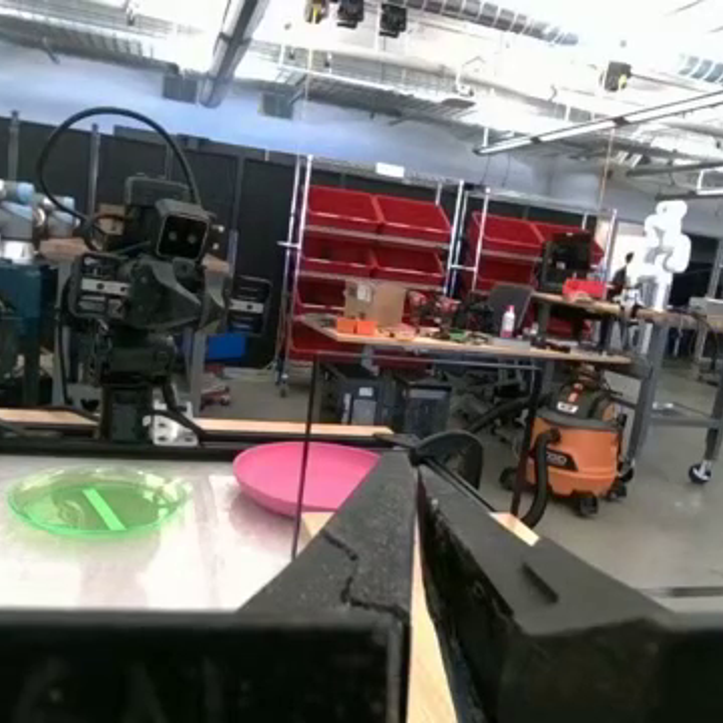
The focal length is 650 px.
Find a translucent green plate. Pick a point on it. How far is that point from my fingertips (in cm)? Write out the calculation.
Where the fingertips would meet: at (403, 475), depth ~ 10.9 cm
Translucent green plate: at (85, 501), depth ~ 58.1 cm
Forward = object depth - fingertip depth = 58.1 - 10.9 = 47.2 cm
Right of the fingertips ~ -23.8 cm
Down from the fingertips ~ 10.3 cm
Distance = sqrt(forward**2 + right**2 + down**2) = sqrt(47.2**2 + (-23.8)**2 + 10.3**2) = 53.9 cm
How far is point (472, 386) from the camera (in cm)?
370.8
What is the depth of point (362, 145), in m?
5.014
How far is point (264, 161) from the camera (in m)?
3.942
